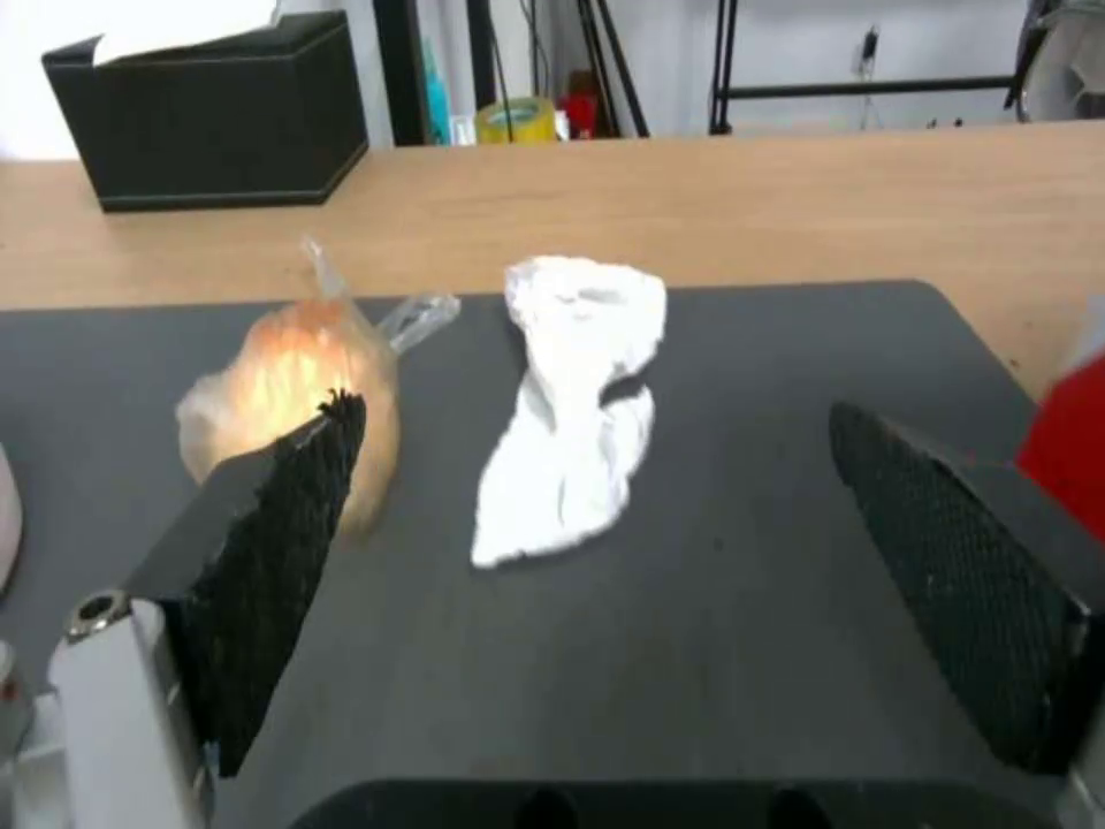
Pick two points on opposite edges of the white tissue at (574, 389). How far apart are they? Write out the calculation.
Physical span ≈ 13.7 cm
Edge pixels: (553, 552), (591, 261)
Apparent span = sqrt((591 - 553)^2 + (552 - 261)^2) = 293 px
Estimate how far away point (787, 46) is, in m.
2.614
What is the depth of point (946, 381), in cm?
29.2
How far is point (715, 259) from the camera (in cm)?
38.2
